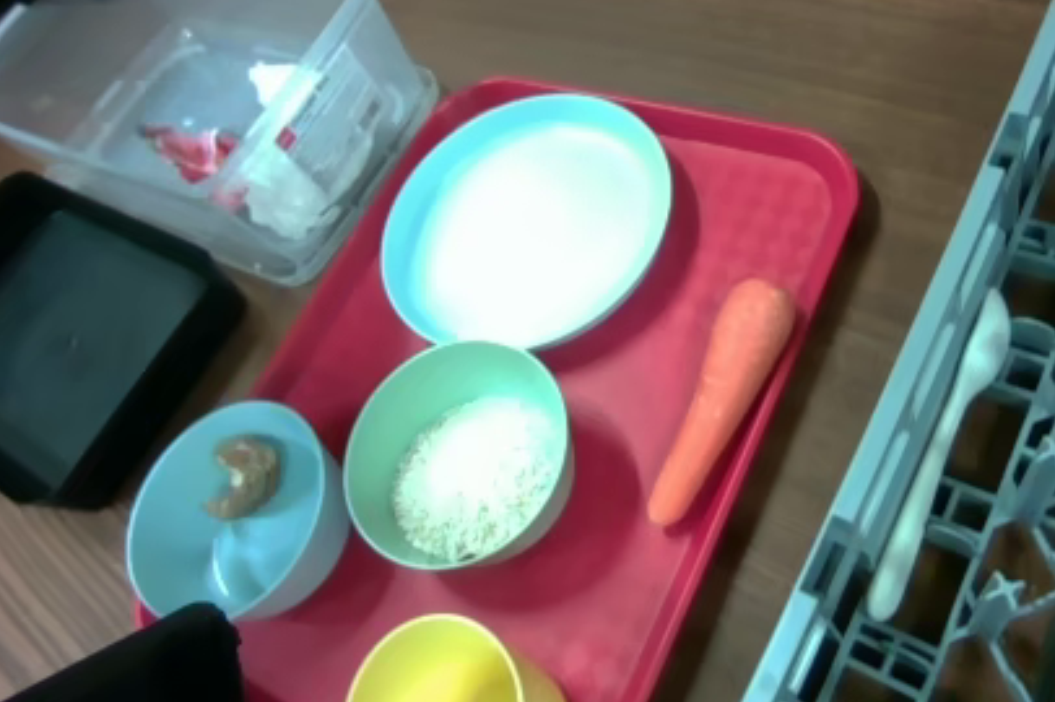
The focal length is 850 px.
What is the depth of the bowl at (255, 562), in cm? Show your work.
Real size ≈ 11.3 cm
Edges: (239, 404), (239, 617)
Size in the image = 617 - 404 = 213 px
Distance from the camera = focal length × real size / size in the image = 850 × 11.3 / 213 = 45.1 cm
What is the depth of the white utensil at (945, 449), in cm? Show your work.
Real size ≈ 15.0 cm
Edges: (877, 620), (1004, 304)
Size in the image = √((1004 - 877)² + (620 - 304)²) = 341 px
Distance from the camera = focal length × real size / size in the image = 850 × 15.0 / 341 = 37.4 cm
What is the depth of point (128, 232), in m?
0.608
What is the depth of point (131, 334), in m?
0.574
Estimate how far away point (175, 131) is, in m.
0.661
